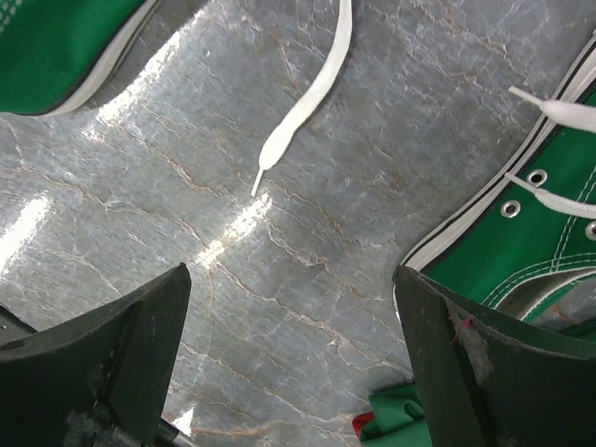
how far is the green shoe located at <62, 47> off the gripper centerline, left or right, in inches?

Left: 3.7 in

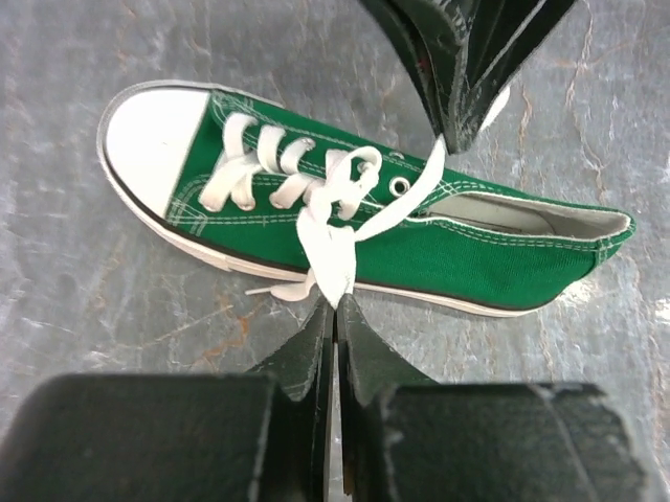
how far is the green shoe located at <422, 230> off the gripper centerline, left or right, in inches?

Right: 1.6 in

